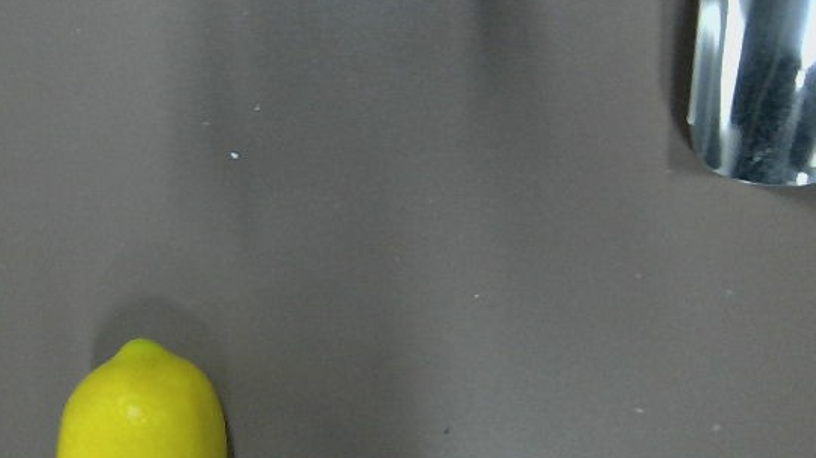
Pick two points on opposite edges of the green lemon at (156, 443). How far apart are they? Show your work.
True span ≈ 6.2 cm
Edges: (58, 443), (225, 443)
Apparent span = 225 − 58 = 167 px
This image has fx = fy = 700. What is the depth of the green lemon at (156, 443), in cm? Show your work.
Distance from the camera = focal length × true span / apparent span = 700 × 6.2 / 167 = 26.0 cm
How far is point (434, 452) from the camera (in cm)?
29.7
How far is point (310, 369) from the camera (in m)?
0.304
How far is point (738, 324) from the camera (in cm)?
28.9
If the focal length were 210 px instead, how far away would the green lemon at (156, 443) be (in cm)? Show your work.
Distance from the camera = focal length × true span / apparent span = 210 × 6.2 / 167 = 7.8 cm
